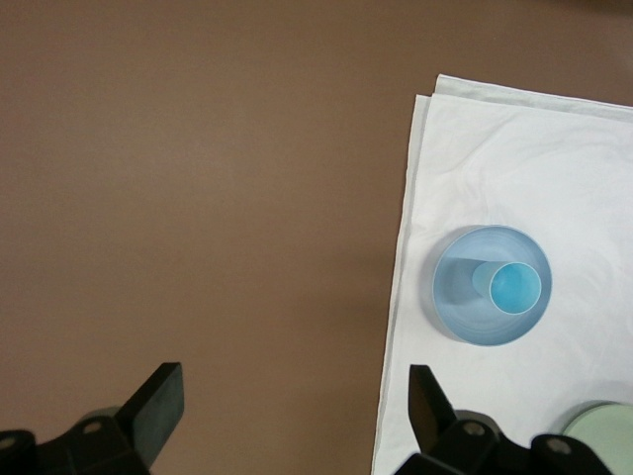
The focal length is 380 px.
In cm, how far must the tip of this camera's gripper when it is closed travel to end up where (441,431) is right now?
7.0

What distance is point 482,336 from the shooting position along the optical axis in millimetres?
625

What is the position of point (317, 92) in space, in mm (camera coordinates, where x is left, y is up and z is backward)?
(3, 233, -598)

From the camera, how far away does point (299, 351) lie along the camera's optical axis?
63.6 cm

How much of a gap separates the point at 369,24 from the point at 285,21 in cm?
13.0

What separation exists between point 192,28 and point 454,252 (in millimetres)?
539

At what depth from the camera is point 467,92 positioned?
0.605 metres

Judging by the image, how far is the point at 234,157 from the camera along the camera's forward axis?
23.73 inches

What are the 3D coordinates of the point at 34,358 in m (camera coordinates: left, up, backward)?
(0.466, -0.191, -0.620)

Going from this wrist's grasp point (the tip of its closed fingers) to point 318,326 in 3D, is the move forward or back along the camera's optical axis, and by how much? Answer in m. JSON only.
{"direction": "forward", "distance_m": 0.469}

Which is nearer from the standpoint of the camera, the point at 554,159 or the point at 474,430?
the point at 474,430

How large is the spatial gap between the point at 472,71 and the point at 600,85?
0.211 metres

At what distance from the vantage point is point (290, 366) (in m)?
0.638

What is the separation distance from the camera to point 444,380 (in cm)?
64.9

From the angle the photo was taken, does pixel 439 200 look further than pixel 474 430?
Yes

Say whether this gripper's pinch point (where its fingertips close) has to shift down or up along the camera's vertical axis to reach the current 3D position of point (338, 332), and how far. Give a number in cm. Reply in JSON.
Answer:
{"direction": "down", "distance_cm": 8.7}

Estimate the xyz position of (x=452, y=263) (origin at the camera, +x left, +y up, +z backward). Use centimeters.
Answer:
(-21.6, -3.6, -62.1)

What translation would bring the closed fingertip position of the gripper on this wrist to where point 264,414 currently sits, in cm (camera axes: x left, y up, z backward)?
(8.2, -22.8, -48.0)

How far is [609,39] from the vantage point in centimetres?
60.5

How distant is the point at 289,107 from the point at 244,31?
0.132m

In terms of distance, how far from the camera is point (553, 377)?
25.81 inches

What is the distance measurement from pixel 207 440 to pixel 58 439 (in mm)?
619

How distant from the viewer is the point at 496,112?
608 mm

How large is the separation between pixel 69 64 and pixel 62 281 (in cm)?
33.7
